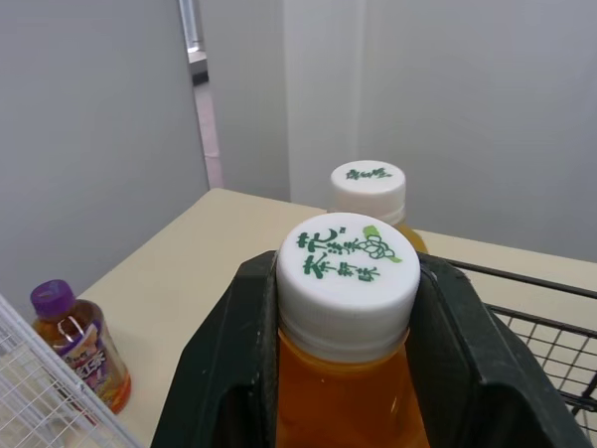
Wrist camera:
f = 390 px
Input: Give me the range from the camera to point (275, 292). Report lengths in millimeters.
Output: I'd say 83 mm.
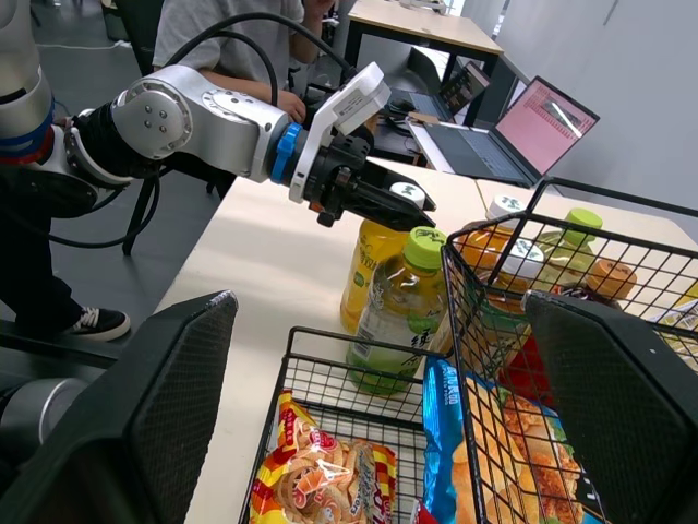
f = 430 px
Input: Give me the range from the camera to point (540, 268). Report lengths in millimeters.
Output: I'd say 286 mm.
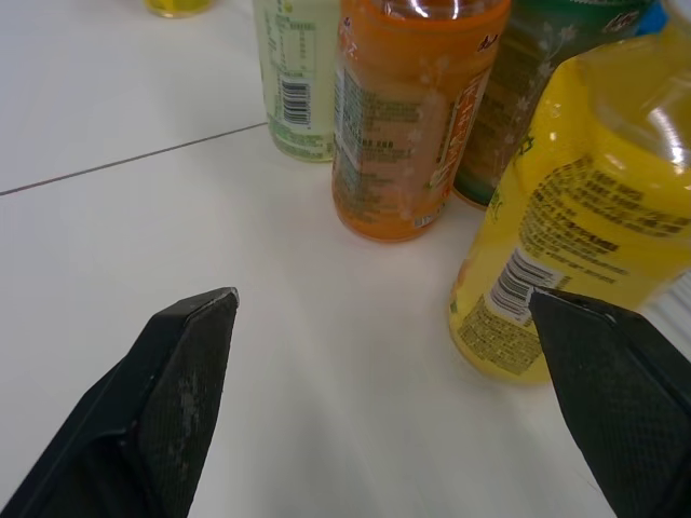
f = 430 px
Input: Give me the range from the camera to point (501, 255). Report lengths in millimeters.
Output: I'd say 139 mm.
